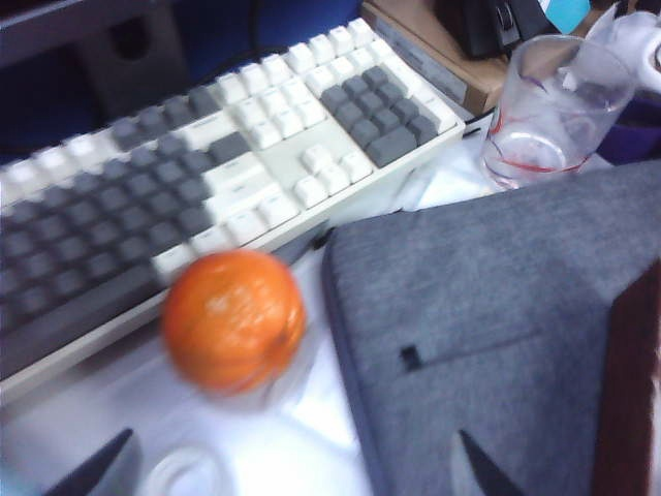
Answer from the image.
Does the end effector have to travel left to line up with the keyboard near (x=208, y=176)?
yep
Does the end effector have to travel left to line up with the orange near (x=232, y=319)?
yep
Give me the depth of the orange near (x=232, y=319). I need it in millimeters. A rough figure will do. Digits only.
227
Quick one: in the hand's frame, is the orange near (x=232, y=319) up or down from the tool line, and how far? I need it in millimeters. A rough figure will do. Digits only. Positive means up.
-61
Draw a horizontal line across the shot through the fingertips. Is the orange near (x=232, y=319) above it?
yep
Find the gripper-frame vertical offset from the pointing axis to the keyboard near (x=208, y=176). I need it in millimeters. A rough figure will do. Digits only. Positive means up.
-28
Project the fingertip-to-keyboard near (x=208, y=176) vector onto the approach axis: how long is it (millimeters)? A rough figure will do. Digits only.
226
